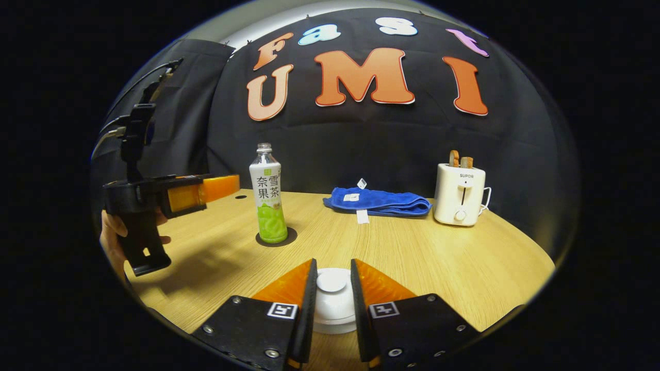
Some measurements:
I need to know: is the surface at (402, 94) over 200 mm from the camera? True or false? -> true
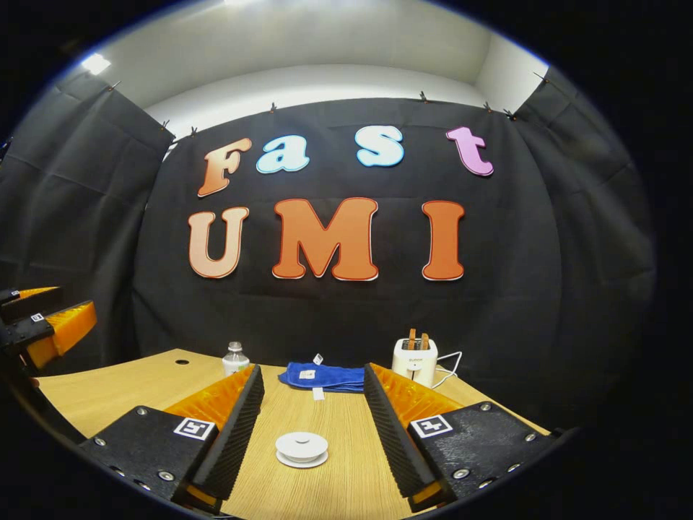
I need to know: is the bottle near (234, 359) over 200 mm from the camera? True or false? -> true
